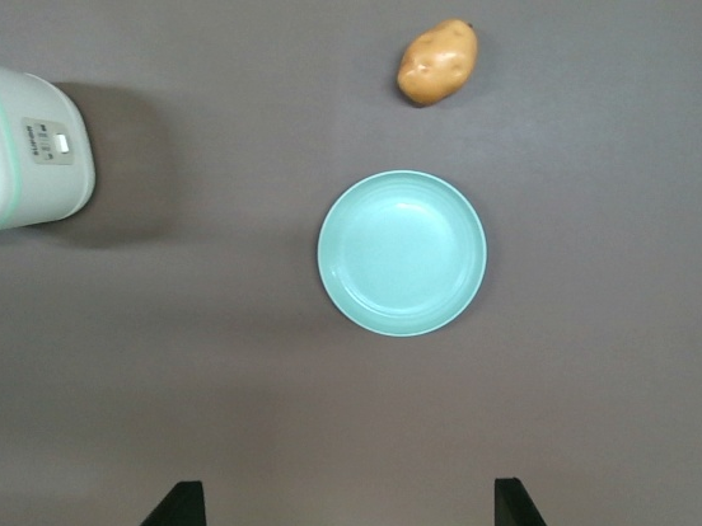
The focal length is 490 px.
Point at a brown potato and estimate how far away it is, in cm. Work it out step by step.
Position in the image: (436, 60)
Opposite edges: (399, 87), (477, 38)
Size in pixels = √((477 - 399)² + (87 - 38)²) = 92 px
Real size ≈ 9.2 cm
Depth = focal length · real size / size in pixels = 490 · 9.2 / 92 = 49.0 cm
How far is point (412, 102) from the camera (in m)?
0.556
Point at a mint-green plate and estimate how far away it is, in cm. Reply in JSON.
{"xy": [402, 252], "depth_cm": 59.0}
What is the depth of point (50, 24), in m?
0.541
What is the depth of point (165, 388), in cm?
65.5
